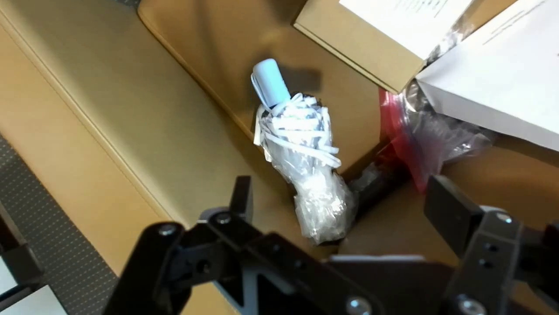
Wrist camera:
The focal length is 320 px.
- depth reading for the point at column 169, row 245 (cm): 9.9
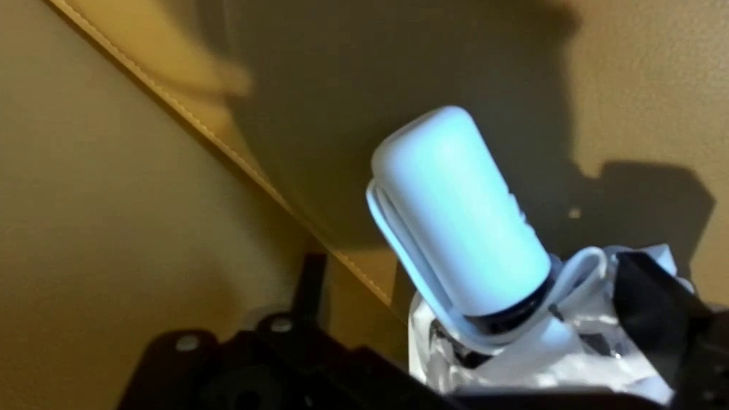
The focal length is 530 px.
- depth reading for the point at column 153, row 8 (cm): 22.6
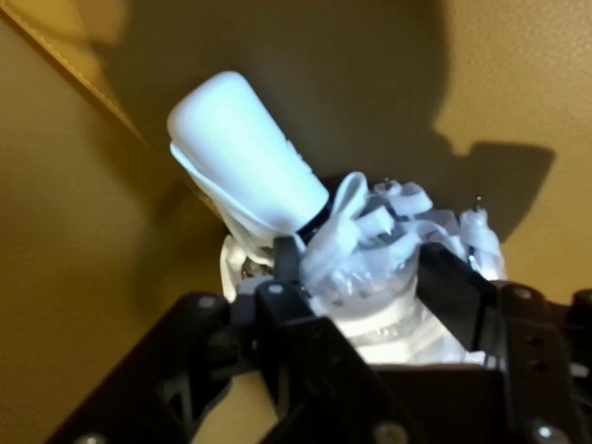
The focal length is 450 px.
- depth reading for the point at column 254, row 171 (cm): 16.0
